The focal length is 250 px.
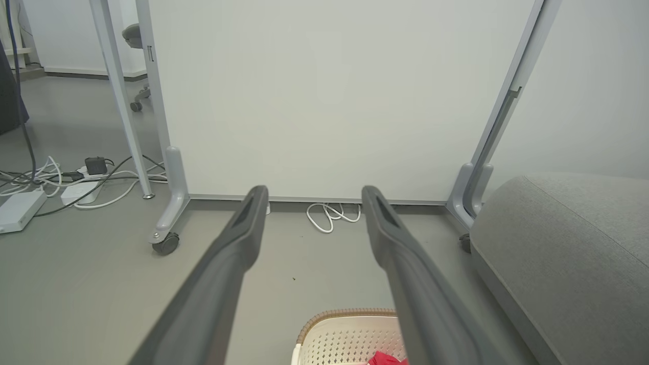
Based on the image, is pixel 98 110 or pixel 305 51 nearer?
pixel 305 51

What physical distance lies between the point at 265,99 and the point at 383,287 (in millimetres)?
599

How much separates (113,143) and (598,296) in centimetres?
180.5

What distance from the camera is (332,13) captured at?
23.04 inches

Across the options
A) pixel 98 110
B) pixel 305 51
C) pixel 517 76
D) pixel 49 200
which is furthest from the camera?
pixel 98 110

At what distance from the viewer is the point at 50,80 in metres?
2.144

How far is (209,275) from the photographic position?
67mm

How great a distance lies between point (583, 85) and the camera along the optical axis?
73.4cm

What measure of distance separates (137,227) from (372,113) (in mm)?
802

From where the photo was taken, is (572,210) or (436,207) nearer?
(572,210)

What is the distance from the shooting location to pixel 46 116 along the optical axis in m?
1.475

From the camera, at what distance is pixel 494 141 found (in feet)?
2.690

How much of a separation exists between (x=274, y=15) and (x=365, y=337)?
0.724 metres

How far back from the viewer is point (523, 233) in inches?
20.81

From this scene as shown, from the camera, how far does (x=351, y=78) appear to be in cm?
67.0

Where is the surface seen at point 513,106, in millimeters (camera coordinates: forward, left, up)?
(756, -592, 237)

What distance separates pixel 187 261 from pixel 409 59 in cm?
81.5

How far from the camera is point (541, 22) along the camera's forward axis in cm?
63.7

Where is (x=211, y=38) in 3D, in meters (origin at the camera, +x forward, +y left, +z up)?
(0.588, 0.276, 0.351)

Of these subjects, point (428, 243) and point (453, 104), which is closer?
point (453, 104)

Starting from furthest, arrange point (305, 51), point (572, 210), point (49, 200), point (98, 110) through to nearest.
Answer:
point (98, 110)
point (49, 200)
point (305, 51)
point (572, 210)

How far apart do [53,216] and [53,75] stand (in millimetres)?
2515

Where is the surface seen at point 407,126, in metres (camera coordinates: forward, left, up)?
(0.761, -0.257, 0.172)
